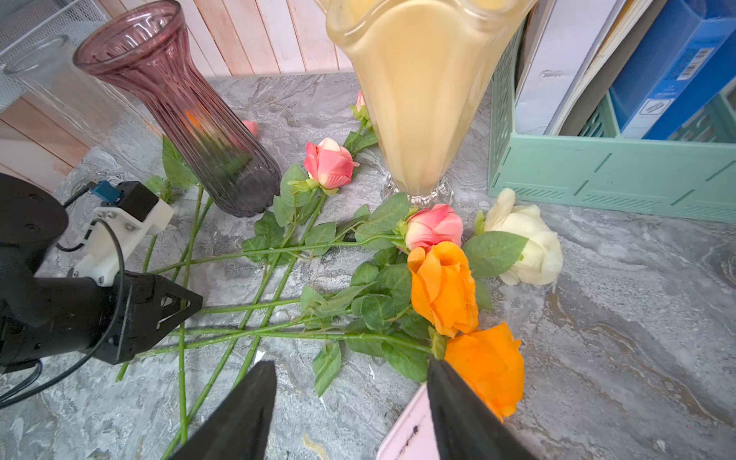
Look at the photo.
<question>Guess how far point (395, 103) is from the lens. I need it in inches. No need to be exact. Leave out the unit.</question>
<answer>7</answer>
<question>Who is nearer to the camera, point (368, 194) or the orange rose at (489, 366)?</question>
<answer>orange rose at (489, 366)</answer>
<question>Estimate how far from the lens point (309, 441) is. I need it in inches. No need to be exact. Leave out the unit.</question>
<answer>10</answer>
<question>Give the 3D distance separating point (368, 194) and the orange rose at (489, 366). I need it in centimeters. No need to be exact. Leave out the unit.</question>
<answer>24</answer>
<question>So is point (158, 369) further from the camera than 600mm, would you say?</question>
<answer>No.</answer>
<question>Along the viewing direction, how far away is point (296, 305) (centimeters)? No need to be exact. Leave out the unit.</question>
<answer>31</answer>
